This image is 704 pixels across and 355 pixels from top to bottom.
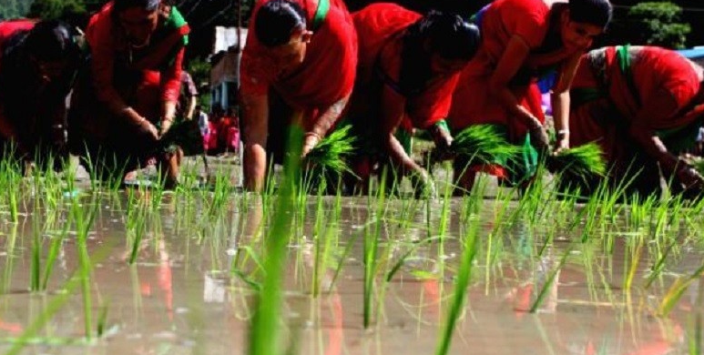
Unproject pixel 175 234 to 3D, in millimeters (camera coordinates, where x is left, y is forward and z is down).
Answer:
(377, 2653, 121)

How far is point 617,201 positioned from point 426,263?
10.9 ft

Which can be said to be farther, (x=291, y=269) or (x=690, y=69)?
(x=690, y=69)

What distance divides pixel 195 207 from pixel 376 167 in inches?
88.6

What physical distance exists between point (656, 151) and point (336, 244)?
3.97m

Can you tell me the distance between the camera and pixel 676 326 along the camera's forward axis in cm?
170

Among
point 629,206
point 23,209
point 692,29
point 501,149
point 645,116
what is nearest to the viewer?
point 23,209

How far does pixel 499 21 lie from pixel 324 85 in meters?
0.96

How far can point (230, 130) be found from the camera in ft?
59.6

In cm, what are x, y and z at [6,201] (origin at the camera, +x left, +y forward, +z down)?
(93, 334, 6)

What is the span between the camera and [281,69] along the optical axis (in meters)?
4.64

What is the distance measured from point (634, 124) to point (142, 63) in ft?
7.92

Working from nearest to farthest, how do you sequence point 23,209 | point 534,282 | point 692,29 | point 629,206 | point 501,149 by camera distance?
point 534,282 < point 23,209 < point 629,206 < point 501,149 < point 692,29

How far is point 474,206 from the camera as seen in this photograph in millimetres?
3322

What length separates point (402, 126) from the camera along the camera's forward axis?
554 cm

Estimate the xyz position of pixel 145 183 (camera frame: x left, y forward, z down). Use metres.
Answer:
(0.68, 4.06, 0.02)

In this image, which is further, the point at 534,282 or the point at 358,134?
the point at 358,134

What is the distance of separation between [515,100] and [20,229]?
10.3 feet

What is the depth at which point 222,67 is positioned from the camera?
34595mm

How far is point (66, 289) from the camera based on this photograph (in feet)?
4.53

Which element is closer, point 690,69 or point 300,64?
point 300,64

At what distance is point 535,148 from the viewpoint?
219 inches

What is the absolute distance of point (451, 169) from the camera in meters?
5.08
